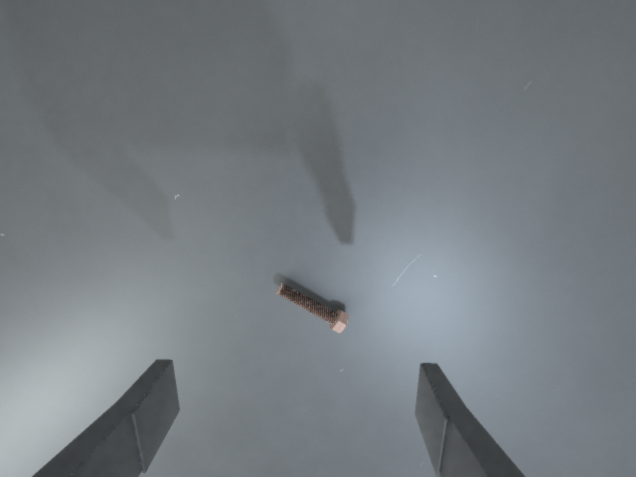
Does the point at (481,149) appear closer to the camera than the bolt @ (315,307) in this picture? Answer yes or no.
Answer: Yes.
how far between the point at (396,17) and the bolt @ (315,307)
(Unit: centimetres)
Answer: About 15.5 centimetres.
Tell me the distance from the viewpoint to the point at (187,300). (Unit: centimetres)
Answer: About 20.1 centimetres.
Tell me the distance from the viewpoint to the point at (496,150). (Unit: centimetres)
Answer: About 16.4 centimetres.
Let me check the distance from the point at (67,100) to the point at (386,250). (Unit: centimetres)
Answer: About 19.0 centimetres.
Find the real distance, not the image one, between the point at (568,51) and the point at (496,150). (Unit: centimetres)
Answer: About 5.2 centimetres.
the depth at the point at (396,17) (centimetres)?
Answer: About 14.6 centimetres.
